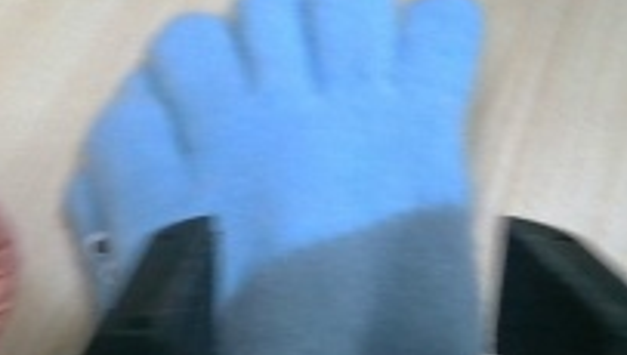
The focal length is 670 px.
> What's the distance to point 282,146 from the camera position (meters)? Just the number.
0.134
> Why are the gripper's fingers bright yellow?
They aren't yellow; the gripper's fingers are black.
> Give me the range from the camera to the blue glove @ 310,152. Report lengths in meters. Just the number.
0.132
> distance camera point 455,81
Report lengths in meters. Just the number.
0.163
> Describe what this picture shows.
A blurry close-up shows a blue glove lying on a pale wood-look surface, with dark gripper fingers at the lower edges and a bit of something red at the left.
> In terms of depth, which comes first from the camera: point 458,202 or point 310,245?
point 310,245
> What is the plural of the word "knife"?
Knives
